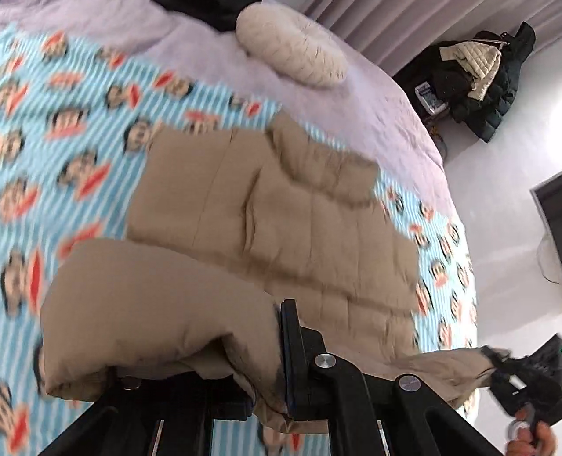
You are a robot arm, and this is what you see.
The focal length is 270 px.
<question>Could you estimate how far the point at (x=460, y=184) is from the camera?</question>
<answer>Roughly 1.537 m from the viewpoint.</answer>
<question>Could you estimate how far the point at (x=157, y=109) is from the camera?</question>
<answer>Roughly 0.391 m from the viewpoint.</answer>
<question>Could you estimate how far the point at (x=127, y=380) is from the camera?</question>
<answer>Roughly 0.060 m from the viewpoint.</answer>
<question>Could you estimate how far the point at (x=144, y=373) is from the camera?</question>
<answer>Roughly 0.063 m from the viewpoint.</answer>
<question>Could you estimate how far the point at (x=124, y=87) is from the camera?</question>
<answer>Roughly 0.365 m from the viewpoint.</answer>
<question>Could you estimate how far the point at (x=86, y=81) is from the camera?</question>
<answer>Roughly 0.331 m from the viewpoint.</answer>
